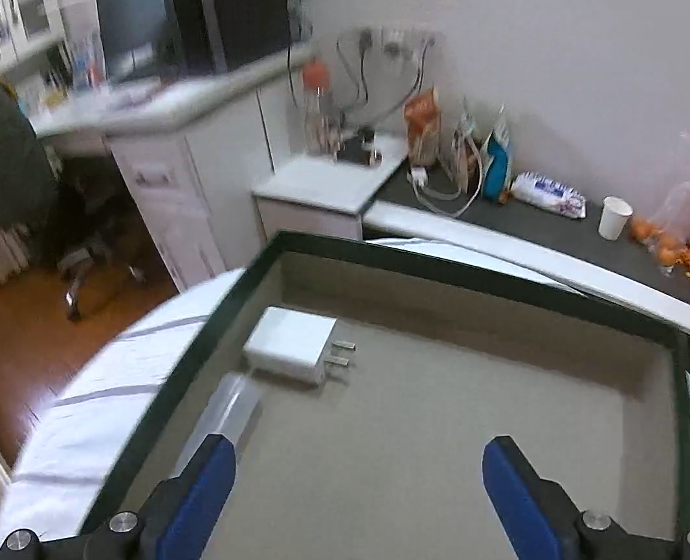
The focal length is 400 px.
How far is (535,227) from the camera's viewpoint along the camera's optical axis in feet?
2.770

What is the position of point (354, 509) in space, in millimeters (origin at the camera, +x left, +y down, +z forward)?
(-4, 120, 185)

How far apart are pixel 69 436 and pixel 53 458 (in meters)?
0.022

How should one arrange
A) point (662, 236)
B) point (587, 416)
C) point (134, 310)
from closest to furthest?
point (587, 416)
point (662, 236)
point (134, 310)

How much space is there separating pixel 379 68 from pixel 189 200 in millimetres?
605

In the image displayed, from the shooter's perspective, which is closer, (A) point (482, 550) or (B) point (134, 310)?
(A) point (482, 550)

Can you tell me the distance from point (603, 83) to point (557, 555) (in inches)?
39.77

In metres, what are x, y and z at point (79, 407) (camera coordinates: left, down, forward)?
(0.205, 0.089, 0.244)

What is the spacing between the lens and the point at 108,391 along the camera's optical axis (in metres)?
0.252

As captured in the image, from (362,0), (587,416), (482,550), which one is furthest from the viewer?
(362,0)

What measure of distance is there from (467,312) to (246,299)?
142mm

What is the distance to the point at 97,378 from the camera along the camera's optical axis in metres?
0.264

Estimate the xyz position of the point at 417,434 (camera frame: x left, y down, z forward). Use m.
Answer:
(-0.042, 0.088, 0.213)

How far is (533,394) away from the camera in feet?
0.731

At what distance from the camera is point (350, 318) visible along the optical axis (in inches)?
10.96

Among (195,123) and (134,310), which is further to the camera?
(134,310)

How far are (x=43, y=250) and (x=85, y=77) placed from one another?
3.066 feet

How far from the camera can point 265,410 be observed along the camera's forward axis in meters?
0.232

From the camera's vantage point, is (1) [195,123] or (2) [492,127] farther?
(2) [492,127]

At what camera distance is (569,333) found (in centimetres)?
22.9

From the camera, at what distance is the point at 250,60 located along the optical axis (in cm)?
87.3

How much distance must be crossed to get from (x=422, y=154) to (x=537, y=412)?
90.5cm

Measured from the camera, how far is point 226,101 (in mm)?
820
